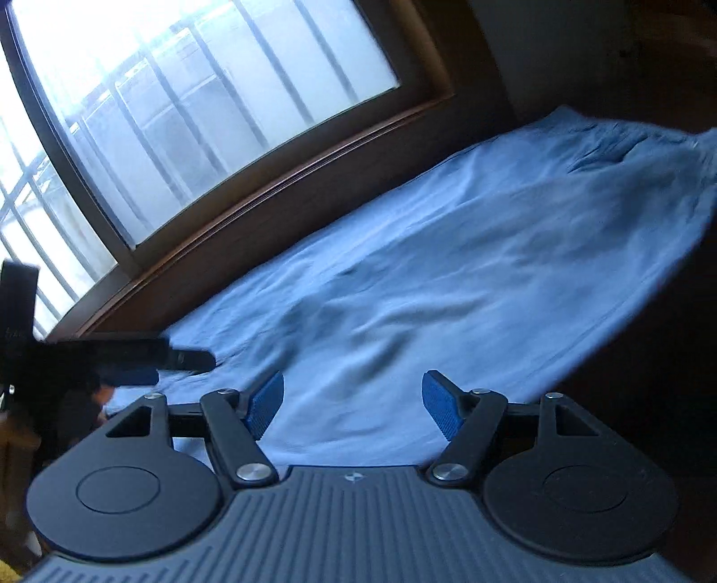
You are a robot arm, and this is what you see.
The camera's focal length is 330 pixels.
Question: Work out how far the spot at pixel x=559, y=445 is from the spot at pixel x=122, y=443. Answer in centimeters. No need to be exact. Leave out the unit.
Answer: 11

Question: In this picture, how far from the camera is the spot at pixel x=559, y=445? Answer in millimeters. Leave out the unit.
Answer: 65

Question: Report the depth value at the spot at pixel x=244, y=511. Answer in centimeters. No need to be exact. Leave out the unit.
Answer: 5

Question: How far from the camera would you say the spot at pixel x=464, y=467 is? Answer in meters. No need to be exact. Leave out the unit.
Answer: 0.06

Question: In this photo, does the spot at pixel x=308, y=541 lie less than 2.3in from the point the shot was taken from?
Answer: yes

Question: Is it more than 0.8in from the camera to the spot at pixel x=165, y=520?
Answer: yes

